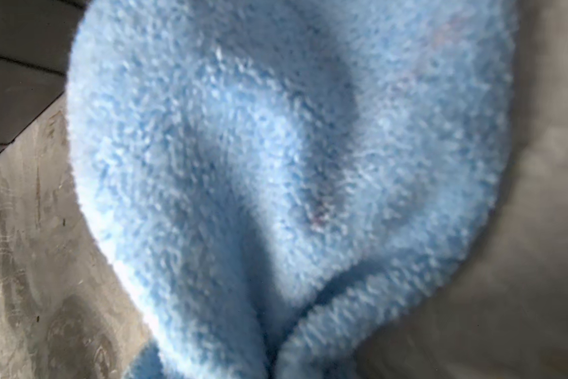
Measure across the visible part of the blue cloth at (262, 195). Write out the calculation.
Actual size ≈ 9.1 cm
Edges: (77, 190), (493, 202)
Apparent size = sqrt((493 - 77)^2 + (202 - 190)^2) = 416 px
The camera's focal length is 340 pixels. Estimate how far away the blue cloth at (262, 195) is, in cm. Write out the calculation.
Depth = focal length * actual size / apparent size = 340 * 9.1 / 416 = 7.4 cm
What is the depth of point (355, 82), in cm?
7.4
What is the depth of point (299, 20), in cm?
7.6
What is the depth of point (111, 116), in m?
0.077
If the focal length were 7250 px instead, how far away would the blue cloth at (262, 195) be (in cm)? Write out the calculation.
Depth = focal length * actual size / apparent size = 7250 * 9.1 / 416 = 158.6 cm
